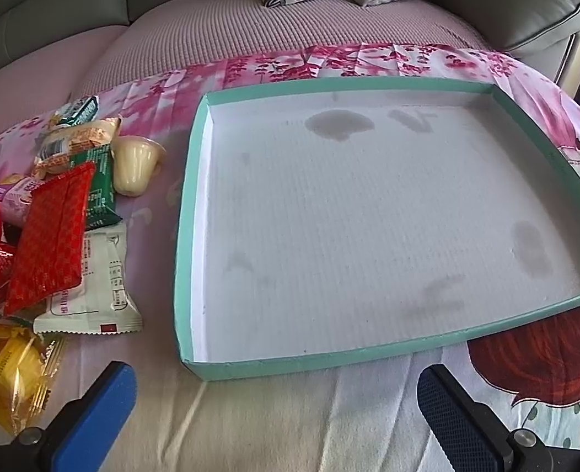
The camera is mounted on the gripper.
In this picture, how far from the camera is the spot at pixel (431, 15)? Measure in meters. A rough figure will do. 0.49 m.
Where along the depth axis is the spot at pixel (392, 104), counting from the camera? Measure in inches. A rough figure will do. 12 in.
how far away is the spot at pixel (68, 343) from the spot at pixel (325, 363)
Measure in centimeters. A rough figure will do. 16 cm.
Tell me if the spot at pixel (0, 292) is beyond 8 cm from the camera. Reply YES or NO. YES.
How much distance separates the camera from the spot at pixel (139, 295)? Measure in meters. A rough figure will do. 0.19 m.
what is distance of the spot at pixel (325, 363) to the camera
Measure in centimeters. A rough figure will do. 14 cm.
